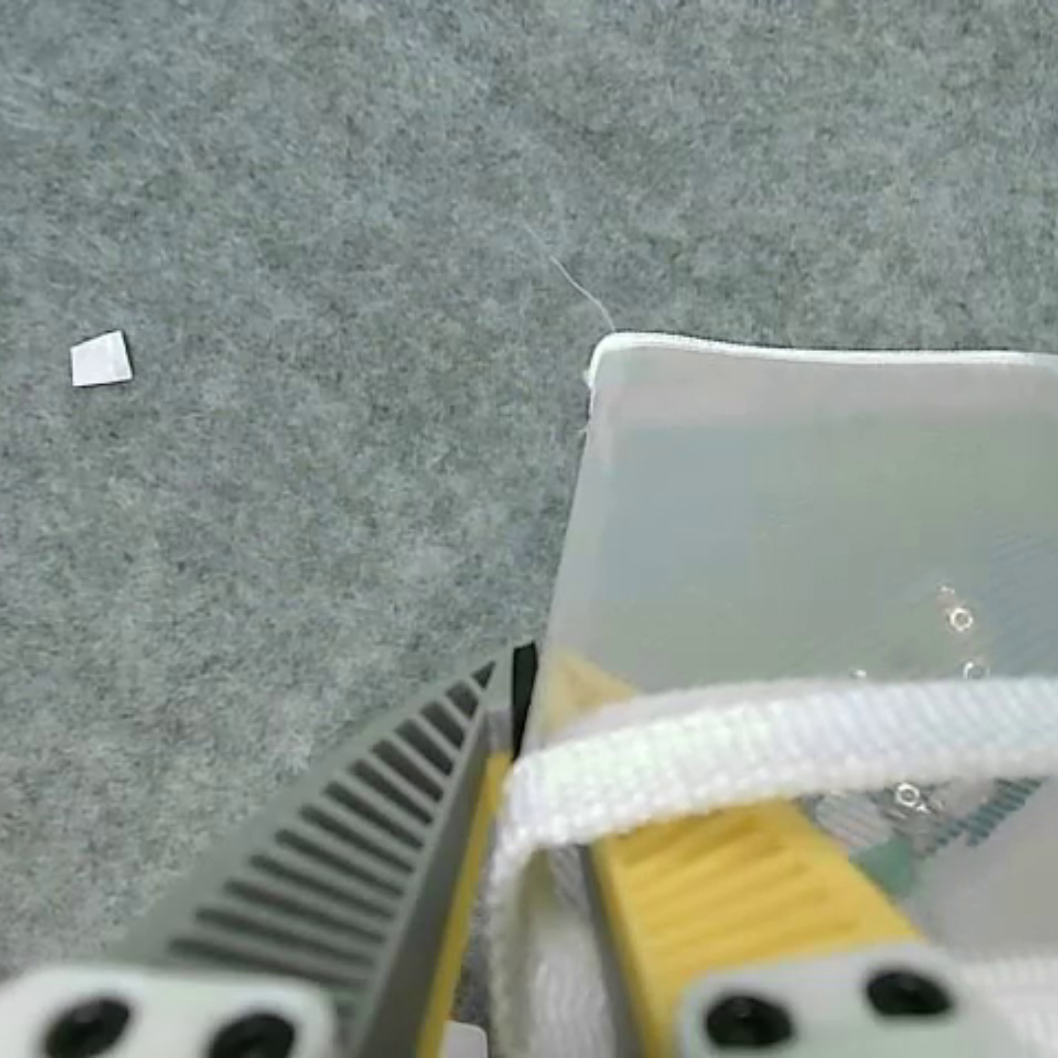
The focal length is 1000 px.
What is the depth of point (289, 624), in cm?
27.1
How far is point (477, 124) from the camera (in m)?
0.267
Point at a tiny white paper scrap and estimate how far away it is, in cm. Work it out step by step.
Location: (102, 362)
Edge pixels: (71, 363), (128, 356)
Apparent span = √((128 - 71)² + (363 - 356)²) = 57 px
Real span ≈ 1.4 cm
Depth = focal length × real span / apparent span = 1000 × 1.4 / 57 = 24.6 cm
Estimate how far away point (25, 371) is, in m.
0.259
